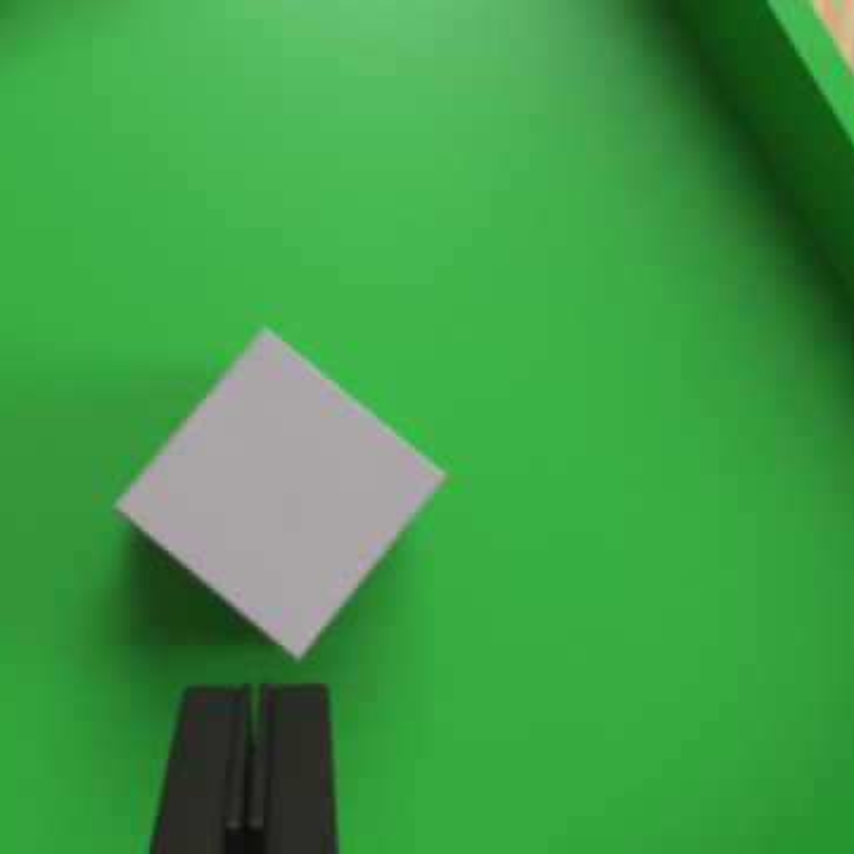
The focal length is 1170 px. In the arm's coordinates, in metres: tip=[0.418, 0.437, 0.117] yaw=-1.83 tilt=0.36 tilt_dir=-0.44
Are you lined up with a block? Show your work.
Block: at (281, 494)
Where the gripper would land: (245, 678)
Gap right in the picture ≈ 0.006 m
Gap up in the picture ≈ 0.034 m
Picture right, in the arm's axes = (cos(yaw), sin(yaw)) = (cos(-1.83), sin(-1.83)) = (-0.256, -0.967)
Picture up, in the arm's axes = (-sin(yaw), cos(yaw)) = (0.967, -0.256)
Move = gap right · picture right + gap up · picture up = 0.006 · (-0.256, -0.967) + 0.034 · (0.967, -0.256) = (0.031, -0.015) m
New position = tip + move = (0.418, 0.437) + (0.031, -0.015) = (0.449, 0.422) m
Distance to move = √(0.031² + (-0.015)²) = 0.034 m
Lined up (within 0.02 m)? 0.034 ≥ 0.02, so no
